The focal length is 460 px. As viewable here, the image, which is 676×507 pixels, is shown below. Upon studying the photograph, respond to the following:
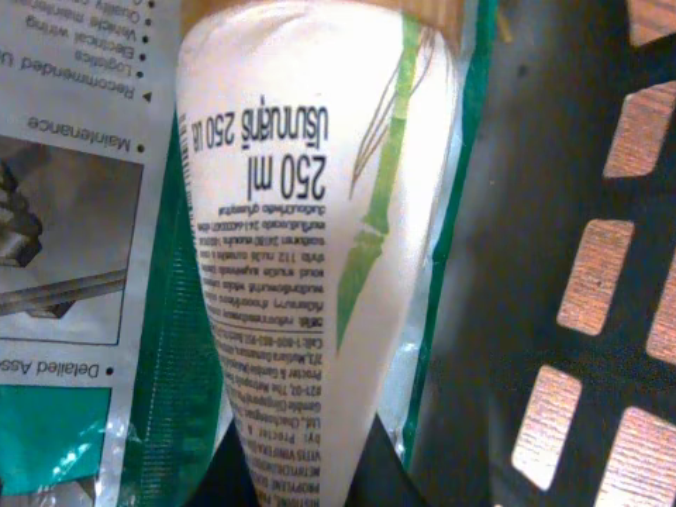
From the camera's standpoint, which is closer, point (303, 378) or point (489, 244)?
point (303, 378)

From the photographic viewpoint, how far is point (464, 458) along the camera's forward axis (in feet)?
0.408

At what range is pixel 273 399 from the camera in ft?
0.206

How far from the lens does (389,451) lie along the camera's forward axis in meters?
0.071

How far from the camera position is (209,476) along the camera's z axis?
0.062 metres

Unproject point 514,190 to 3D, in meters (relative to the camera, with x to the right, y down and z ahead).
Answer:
(0.046, -0.016, 0.122)

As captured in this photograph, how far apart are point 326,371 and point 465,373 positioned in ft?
0.243

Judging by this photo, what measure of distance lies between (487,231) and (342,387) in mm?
77

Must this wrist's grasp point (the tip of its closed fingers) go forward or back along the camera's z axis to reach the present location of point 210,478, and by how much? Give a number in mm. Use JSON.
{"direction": "back", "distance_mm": 33}

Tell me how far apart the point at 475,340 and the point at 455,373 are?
1.1 cm

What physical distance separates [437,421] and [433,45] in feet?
0.330

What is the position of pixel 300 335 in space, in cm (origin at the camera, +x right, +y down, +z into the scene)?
(-0.5, 1.1, 6.3)

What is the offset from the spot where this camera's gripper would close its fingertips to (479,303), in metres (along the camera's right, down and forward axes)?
(0.045, -0.020, 0.031)

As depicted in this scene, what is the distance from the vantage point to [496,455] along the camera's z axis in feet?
0.389

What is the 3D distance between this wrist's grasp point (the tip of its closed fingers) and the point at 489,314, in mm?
58

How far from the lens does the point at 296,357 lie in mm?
63

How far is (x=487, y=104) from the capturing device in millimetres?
127

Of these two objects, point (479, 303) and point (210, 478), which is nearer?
point (210, 478)

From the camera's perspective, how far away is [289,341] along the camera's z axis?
0.063 m

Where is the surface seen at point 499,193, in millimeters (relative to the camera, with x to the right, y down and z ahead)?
(43, -16, 125)

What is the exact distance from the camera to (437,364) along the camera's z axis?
13.1 cm

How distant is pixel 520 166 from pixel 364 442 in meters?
0.086
